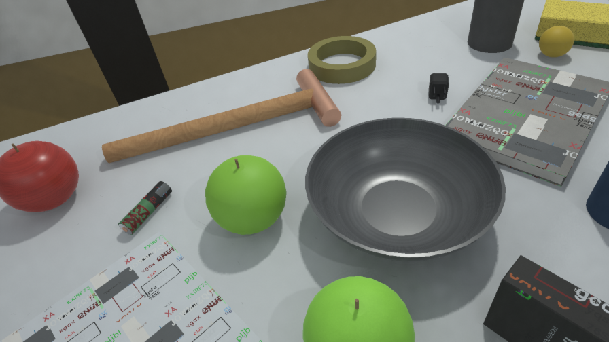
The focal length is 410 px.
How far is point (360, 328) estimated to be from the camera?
0.26 m

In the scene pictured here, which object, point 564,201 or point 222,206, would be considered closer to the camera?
point 222,206

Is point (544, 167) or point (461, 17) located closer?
point (544, 167)

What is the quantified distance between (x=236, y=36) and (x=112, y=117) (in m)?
2.20

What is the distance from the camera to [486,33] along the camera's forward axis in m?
0.60

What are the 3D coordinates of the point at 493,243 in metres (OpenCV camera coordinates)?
(0.175, 0.067, 0.380)

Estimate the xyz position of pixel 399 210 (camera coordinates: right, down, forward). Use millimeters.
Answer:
(96, 39, 415)

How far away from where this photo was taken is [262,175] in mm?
380

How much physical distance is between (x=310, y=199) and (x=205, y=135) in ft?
0.71

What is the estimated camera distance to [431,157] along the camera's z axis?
444mm

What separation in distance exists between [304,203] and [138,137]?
9.21 inches

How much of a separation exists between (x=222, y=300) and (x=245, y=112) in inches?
10.06

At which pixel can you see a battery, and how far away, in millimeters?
(145,207), 438 millimeters

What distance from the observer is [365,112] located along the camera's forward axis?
546 mm

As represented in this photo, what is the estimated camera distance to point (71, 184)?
458 millimetres

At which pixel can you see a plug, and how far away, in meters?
[438,87], 0.533 meters

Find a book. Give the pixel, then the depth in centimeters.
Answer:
(532,117), 47.9 centimeters

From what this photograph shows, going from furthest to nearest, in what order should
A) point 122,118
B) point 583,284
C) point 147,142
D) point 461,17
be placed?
point 461,17 → point 122,118 → point 147,142 → point 583,284

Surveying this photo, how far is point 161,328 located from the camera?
35.3 cm

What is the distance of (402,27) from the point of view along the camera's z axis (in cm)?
71.1

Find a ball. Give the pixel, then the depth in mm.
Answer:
(556, 41), 565 mm
